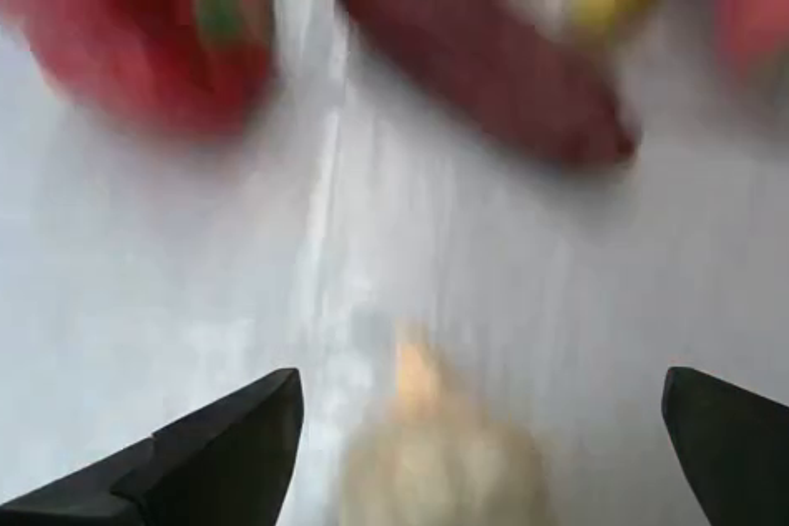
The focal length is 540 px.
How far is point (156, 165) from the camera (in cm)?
19.4
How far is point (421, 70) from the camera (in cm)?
18.1
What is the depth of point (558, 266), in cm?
17.0
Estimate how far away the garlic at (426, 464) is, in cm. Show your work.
Physical size ≈ 5.5 cm
Edge pixels: (351, 440), (547, 503)
Apparent size = √((547 − 351)² + (503 − 440)²) = 206 px
Distance from the camera = focal length × physical size / apparent size = 540 × 5.5 / 206 = 14.4 cm
